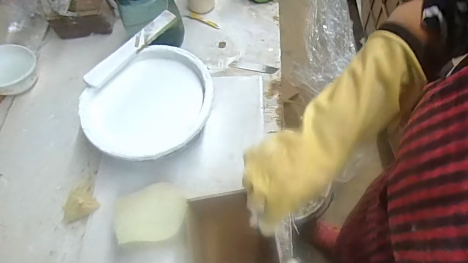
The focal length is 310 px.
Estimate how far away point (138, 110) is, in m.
0.510
